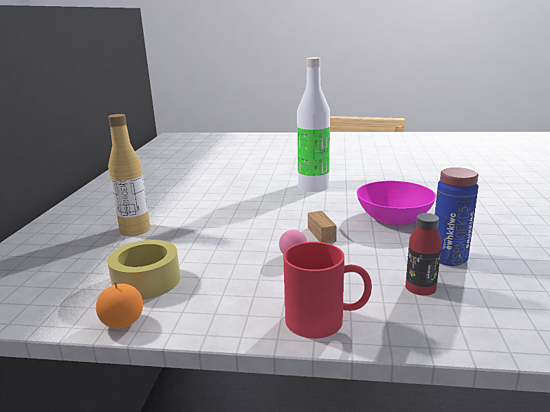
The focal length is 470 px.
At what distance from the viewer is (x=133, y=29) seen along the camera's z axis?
60.42 inches

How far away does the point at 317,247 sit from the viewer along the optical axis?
2.100 ft

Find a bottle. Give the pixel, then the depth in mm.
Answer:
[313, 133], 1050 mm

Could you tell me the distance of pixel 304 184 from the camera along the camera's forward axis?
3.630ft

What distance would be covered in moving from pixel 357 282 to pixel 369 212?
0.217 metres

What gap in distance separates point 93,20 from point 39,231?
2.156ft

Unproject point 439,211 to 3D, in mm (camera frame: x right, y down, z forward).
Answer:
(263, 9, 743)

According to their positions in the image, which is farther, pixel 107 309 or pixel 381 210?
pixel 381 210

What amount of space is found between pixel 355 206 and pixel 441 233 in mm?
284

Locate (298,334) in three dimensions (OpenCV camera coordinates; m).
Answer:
(0.030, 0.170, 0.613)

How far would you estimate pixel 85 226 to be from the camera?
96.3 cm

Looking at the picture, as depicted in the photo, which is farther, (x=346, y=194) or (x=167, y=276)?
(x=346, y=194)

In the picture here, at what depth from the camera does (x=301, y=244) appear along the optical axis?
0.636 meters

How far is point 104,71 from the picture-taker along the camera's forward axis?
1347mm

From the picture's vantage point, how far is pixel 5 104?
0.949m

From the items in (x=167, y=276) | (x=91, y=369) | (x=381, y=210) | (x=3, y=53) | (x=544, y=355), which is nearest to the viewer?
(x=544, y=355)

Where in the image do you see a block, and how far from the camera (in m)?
(322, 226), 0.845 m

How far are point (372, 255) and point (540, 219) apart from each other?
14.81 inches

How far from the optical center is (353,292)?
704mm
